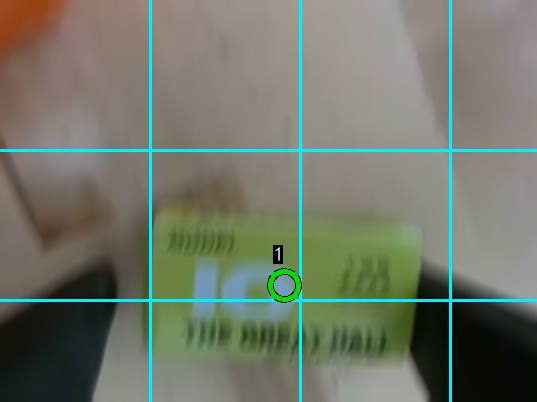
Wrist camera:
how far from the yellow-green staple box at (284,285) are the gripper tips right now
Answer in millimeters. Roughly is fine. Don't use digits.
thirteen millimetres
